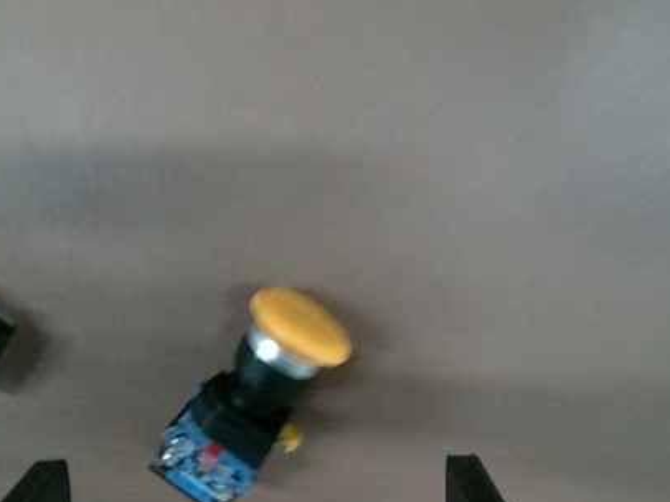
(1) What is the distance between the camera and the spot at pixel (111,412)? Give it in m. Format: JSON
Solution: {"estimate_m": 0.255}
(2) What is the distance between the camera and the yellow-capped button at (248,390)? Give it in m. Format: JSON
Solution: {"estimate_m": 0.219}
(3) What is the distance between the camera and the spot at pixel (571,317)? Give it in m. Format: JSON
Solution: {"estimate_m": 0.232}
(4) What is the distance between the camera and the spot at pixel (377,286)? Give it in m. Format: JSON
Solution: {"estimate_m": 0.238}
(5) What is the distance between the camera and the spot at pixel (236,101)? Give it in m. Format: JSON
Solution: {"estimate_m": 0.234}
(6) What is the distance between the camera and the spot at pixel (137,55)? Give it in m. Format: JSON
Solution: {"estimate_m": 0.235}
